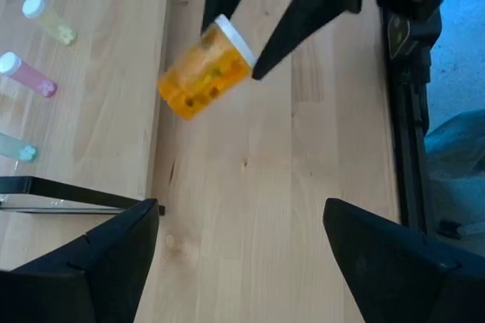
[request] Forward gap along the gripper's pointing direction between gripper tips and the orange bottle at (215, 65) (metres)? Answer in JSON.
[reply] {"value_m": 0.108}
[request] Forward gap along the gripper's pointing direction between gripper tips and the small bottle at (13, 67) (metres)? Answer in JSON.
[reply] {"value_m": 0.239}
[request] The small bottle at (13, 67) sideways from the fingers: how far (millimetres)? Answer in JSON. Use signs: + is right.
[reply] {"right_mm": -231}
